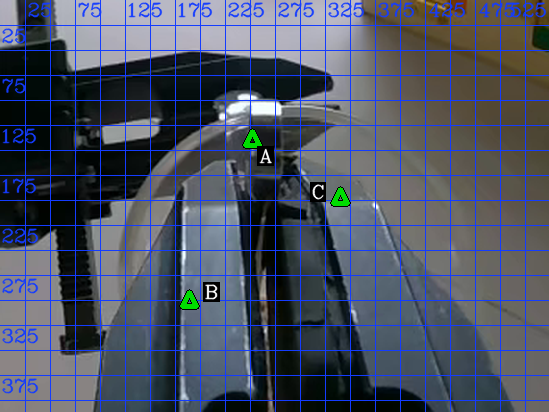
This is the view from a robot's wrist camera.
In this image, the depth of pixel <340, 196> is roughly 8.2 cm.
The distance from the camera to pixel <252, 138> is 8.6 cm.
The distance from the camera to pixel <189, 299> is 6.7 cm.
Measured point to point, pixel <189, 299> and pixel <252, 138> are 2.7 cm apart.
